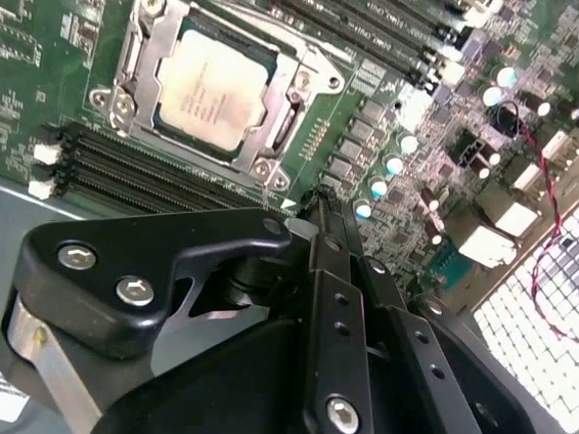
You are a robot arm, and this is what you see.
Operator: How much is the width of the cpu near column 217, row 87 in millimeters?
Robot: About 48 mm across.
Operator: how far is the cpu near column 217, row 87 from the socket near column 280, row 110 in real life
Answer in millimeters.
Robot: About 30 mm apart.
